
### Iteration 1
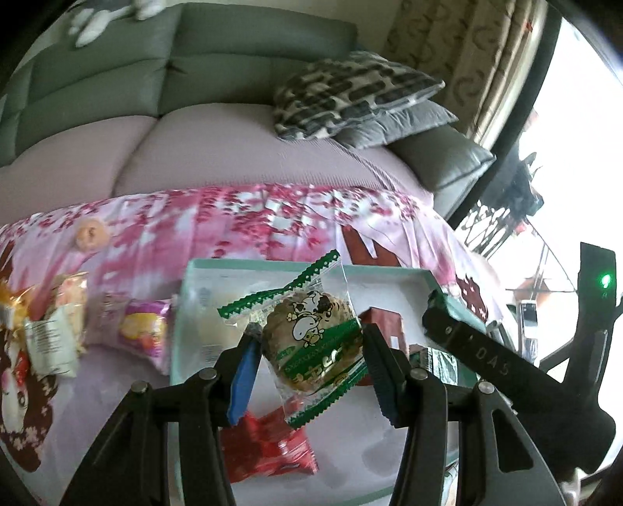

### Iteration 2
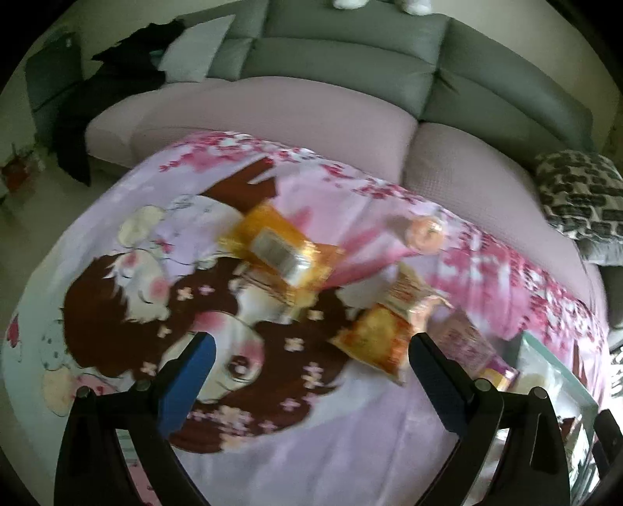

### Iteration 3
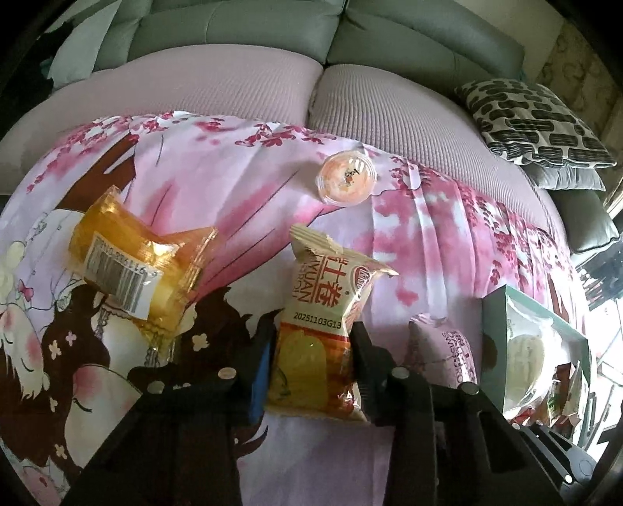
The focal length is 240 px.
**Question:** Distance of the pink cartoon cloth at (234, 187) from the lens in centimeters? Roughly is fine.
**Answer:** Around 17 centimeters

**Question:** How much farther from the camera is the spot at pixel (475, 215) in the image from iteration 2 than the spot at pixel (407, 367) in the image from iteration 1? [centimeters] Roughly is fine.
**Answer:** 25 centimeters

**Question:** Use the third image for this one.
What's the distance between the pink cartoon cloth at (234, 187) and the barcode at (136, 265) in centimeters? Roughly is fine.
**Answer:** Around 11 centimeters

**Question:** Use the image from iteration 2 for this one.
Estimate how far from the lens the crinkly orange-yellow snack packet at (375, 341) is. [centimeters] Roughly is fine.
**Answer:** Around 17 centimeters

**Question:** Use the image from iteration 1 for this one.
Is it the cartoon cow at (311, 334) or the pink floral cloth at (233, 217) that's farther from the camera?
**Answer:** The pink floral cloth

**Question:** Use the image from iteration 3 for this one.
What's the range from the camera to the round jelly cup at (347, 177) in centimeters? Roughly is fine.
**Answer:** Around 17 centimeters

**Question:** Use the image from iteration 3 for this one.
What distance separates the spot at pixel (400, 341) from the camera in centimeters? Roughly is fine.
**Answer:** Around 14 centimeters

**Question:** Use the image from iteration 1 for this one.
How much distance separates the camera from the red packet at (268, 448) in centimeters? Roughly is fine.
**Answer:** Around 11 centimeters

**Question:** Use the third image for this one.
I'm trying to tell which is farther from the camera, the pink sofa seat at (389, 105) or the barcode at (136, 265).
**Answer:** The pink sofa seat

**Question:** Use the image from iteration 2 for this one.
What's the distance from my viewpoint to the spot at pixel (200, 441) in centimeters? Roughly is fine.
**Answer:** Around 13 centimeters

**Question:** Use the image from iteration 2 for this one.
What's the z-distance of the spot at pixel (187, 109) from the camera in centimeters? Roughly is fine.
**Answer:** Around 50 centimeters

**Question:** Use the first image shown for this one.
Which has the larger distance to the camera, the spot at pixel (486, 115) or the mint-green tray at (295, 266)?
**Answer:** The spot at pixel (486, 115)

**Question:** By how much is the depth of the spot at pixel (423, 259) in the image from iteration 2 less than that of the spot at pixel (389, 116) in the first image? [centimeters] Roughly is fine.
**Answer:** 27 centimeters

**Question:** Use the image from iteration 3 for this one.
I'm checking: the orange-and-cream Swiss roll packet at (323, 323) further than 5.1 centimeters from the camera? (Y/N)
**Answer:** Y

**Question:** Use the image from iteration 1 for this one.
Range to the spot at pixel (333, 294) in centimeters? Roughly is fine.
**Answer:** Around 12 centimeters

